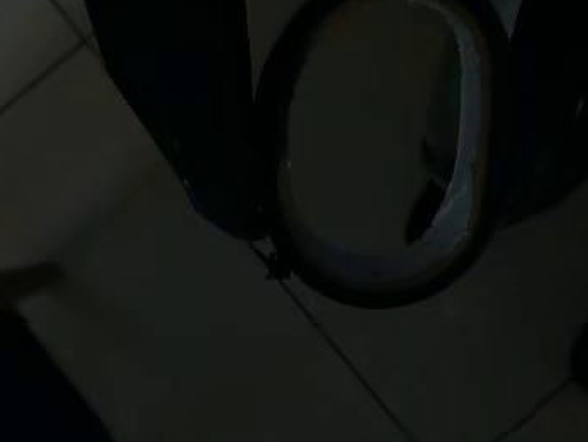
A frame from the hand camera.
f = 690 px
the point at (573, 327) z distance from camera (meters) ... 0.679
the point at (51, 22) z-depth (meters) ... 0.739
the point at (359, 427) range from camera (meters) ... 0.675
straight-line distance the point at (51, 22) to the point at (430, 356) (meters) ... 0.516
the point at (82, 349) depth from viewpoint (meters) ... 0.698
